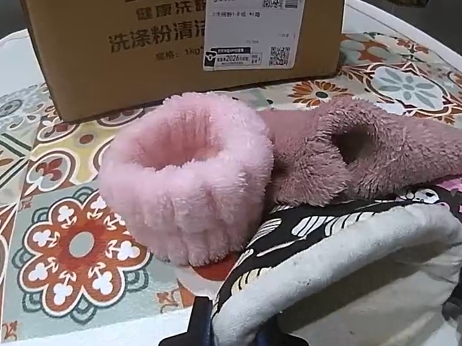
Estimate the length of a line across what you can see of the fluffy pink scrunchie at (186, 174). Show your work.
Physical size ≈ 6.8 cm
Edge pixels: (127, 225), (266, 133)
Size in the image = √((266 − 127)² + (225 − 133)²) = 167 px
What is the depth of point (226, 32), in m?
0.229
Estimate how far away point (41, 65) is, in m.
0.208
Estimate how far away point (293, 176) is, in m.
0.137
